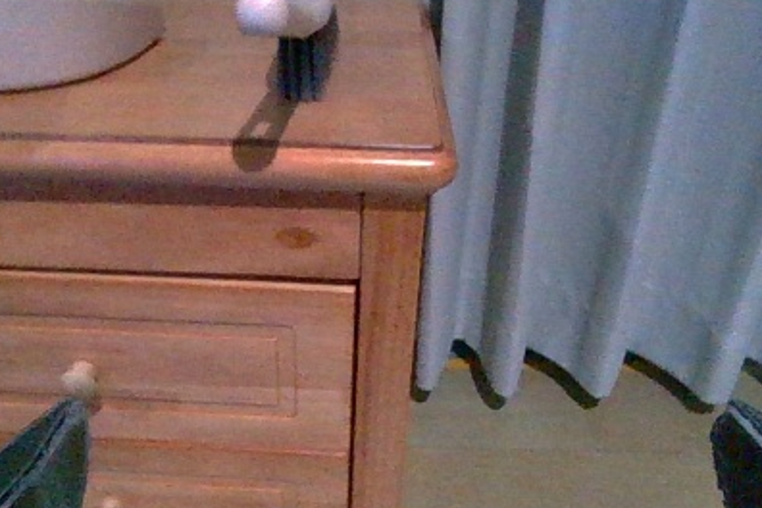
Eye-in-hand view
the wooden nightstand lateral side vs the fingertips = left
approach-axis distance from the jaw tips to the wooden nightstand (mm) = 331
